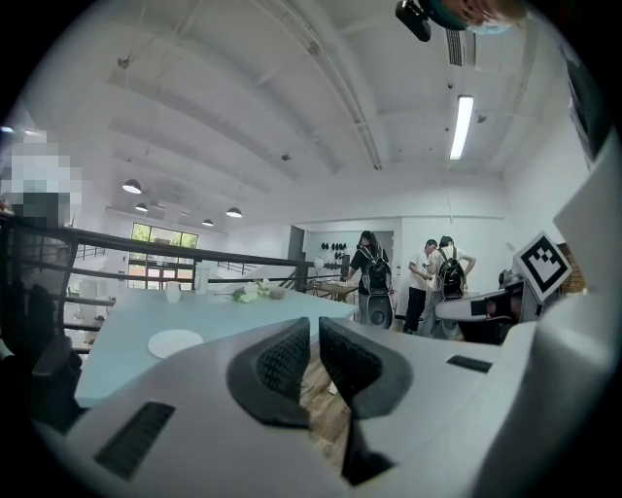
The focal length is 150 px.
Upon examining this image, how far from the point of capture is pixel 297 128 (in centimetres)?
244.1

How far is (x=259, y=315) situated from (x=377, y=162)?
3.59 meters

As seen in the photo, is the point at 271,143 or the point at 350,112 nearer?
the point at 350,112

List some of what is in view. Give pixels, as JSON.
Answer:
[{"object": "plate", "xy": [175, 342]}]

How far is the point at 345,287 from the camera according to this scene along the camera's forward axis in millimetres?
1837

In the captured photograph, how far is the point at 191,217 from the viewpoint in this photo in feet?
17.40

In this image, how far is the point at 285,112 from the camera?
2099 millimetres

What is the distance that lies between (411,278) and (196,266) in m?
2.71

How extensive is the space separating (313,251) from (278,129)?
173.13 inches

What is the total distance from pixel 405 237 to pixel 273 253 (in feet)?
12.81

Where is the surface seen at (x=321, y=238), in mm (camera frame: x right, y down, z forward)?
(410, -298, 5835)

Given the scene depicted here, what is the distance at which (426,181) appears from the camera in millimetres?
2537

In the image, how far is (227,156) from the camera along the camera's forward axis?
3.31 m

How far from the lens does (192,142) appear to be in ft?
8.62

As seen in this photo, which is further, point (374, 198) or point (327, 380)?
point (374, 198)

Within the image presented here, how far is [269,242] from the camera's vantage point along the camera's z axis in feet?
16.57

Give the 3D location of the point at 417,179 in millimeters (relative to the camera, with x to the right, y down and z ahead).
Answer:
(2340, -1470, 2649)

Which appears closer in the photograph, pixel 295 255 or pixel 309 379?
pixel 309 379
